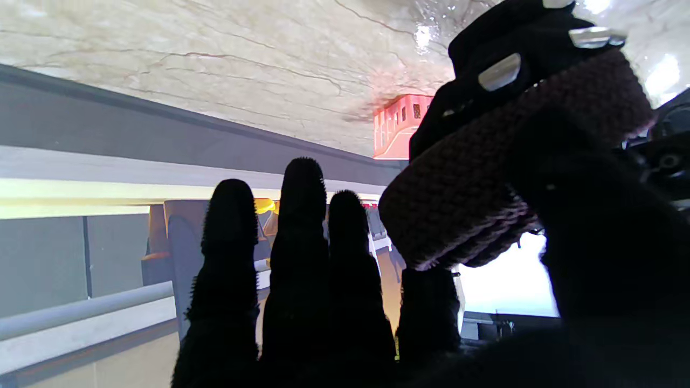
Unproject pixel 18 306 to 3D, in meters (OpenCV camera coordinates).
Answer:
(-0.290, 0.100, 0.255)

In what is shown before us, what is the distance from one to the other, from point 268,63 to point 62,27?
165mm

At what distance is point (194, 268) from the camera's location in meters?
0.39

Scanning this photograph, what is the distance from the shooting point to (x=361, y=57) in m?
0.31

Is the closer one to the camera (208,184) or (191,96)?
(191,96)

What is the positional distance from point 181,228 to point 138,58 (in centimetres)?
20.9

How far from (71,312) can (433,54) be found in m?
0.44

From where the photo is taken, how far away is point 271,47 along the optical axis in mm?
278

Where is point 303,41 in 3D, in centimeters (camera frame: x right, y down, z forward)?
(-3.8, -14.1, 27.0)

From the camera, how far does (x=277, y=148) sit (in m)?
0.58

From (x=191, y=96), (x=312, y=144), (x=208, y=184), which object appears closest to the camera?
(x=191, y=96)

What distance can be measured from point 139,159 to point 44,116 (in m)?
0.09

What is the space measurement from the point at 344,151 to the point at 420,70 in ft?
1.51

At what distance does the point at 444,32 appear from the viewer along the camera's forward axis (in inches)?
10.49

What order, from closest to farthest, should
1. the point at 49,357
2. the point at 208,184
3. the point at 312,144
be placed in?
the point at 49,357, the point at 208,184, the point at 312,144

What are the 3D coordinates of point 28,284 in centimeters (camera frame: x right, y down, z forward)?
(-28.9, 8.2, 26.3)

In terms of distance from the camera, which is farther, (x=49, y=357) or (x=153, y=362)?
(x=153, y=362)

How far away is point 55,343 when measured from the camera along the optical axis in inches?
10.57

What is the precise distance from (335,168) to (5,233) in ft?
1.85

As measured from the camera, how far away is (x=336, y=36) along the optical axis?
0.868 feet

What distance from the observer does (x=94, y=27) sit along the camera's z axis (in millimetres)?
234

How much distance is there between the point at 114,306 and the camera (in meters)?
0.31

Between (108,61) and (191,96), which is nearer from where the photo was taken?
(108,61)
